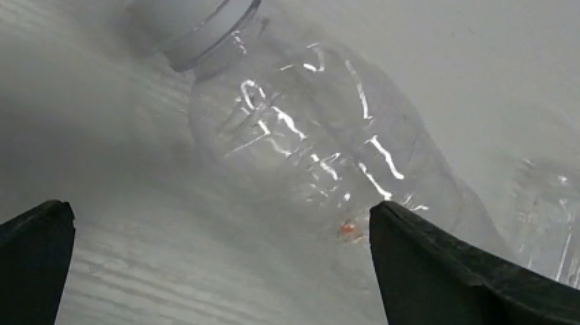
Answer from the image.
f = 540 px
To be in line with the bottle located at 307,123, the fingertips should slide 0.031 m right.
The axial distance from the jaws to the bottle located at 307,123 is 0.056 m.
